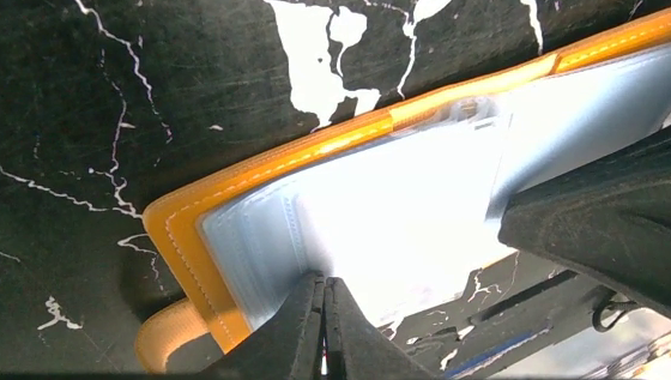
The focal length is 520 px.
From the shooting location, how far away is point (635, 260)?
15.0 cm

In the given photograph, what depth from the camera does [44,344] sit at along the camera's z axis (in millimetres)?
124

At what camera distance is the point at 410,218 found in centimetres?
14.5

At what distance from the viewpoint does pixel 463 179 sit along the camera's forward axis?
14.2cm

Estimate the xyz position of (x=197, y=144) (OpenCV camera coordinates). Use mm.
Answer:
(-27, -9, 101)

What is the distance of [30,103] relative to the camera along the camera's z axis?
80mm

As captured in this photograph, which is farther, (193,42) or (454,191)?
(454,191)

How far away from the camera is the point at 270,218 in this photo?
4.69 inches

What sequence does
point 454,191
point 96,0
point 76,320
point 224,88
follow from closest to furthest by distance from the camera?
1. point 96,0
2. point 224,88
3. point 76,320
4. point 454,191

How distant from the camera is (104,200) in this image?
0.330 ft

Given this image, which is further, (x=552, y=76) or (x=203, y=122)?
(x=552, y=76)

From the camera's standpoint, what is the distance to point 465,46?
4.54 inches

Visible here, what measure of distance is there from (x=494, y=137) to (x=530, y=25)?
0.03 metres

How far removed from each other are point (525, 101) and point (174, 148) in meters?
0.09

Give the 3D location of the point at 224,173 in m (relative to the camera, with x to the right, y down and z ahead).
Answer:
(-0.023, -0.003, 0.108)

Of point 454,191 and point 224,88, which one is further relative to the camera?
point 454,191

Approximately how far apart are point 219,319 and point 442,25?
91 mm

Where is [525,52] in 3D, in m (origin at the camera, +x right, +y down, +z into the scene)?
(0.045, -0.033, 0.126)

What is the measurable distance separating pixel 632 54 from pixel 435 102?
57mm

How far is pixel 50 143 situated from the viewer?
0.284 feet

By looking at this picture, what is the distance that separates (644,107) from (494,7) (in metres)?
0.07

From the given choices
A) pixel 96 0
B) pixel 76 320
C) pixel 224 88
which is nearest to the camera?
pixel 96 0

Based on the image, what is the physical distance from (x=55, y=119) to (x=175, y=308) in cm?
6.5
